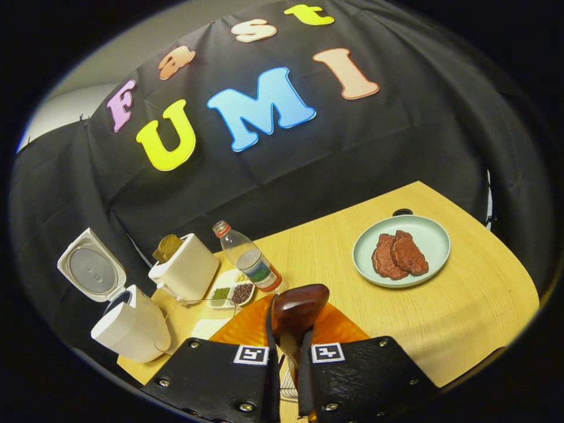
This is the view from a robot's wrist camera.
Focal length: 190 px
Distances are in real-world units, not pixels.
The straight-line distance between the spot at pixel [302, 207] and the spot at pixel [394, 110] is 56 cm.
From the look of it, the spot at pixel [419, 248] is 30 cm from the camera.
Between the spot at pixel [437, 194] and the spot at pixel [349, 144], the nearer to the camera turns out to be the spot at pixel [437, 194].
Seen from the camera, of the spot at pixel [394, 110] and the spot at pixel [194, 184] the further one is the spot at pixel [194, 184].
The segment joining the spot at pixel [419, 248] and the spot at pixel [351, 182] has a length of 41 cm.
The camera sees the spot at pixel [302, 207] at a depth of 72 cm.
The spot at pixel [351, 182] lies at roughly 65 cm from the camera.
